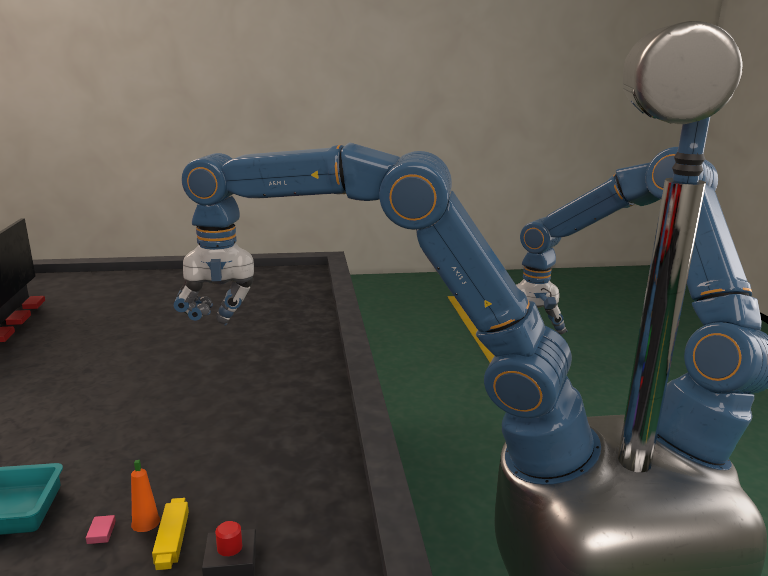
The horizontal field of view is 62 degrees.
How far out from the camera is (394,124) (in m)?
4.94

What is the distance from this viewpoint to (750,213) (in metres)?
4.74

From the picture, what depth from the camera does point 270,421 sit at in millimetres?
1642

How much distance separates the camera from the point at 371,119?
4.90m

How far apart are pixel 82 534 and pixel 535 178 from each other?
15.185 ft

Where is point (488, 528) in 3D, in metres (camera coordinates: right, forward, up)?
(0.412, 2.494, -0.948)

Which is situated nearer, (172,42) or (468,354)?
(468,354)

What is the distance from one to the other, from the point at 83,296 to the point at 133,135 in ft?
8.64

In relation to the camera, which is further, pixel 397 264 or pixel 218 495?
pixel 397 264

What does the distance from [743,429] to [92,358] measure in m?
1.75

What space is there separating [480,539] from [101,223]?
150.97 inches

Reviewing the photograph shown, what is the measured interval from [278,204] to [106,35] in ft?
5.50

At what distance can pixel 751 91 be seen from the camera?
4.68 metres

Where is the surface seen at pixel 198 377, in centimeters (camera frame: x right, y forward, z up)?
(-54.4, 185.7, -26.3)

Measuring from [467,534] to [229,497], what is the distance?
4.525 feet

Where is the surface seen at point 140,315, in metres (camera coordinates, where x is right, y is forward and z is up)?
(-0.878, 2.282, -0.099)

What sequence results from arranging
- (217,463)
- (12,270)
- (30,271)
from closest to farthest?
(217,463) → (12,270) → (30,271)

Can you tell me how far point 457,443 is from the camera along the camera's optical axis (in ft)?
9.96

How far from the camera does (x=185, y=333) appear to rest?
84.38 inches

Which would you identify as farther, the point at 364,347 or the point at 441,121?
the point at 441,121

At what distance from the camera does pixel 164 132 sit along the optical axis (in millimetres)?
4726

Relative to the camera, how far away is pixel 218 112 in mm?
4730

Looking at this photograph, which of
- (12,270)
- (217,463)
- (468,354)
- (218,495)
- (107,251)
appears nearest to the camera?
(218,495)
